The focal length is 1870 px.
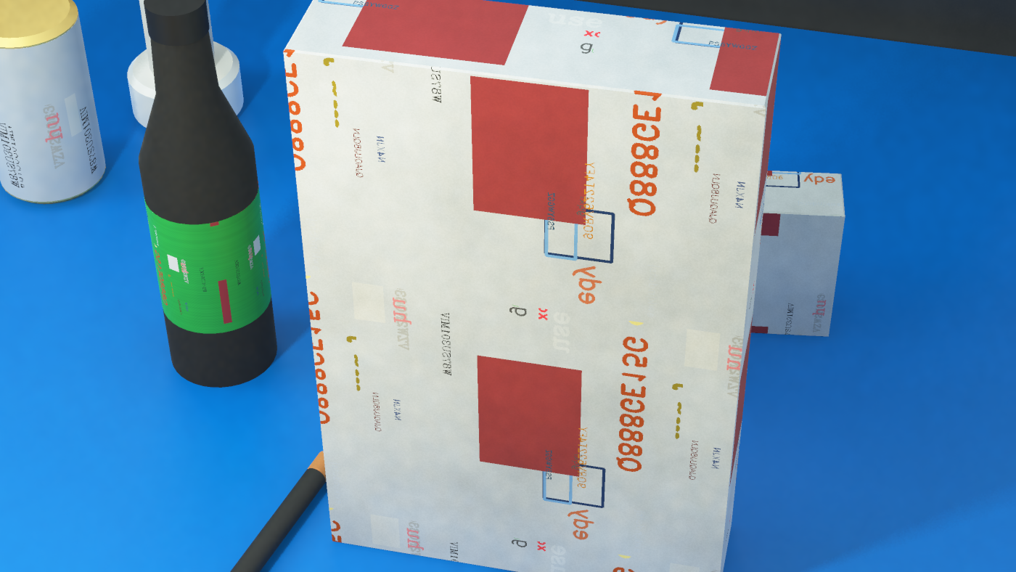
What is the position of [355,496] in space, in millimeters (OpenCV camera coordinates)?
(-75, 104, 922)

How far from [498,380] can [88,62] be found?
1.839 feet

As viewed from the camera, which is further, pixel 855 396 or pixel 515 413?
pixel 855 396

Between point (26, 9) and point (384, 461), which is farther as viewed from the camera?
point (26, 9)

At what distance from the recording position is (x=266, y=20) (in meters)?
1.329

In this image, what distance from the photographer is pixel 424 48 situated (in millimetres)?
758

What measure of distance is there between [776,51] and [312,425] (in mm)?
377

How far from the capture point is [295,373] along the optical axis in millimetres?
1045

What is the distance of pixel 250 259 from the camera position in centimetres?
99.4

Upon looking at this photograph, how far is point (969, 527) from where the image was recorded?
952 mm

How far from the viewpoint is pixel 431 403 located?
0.868 metres

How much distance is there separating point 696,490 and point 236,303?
283mm

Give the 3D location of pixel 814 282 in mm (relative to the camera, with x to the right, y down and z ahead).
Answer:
(171, -2, 1040)

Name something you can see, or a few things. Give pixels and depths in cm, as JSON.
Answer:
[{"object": "bottle", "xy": [203, 209], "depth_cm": 95.7}]

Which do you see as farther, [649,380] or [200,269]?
[200,269]

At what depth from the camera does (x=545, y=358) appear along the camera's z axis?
835 millimetres

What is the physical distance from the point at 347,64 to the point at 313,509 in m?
0.295

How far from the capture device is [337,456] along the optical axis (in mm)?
906
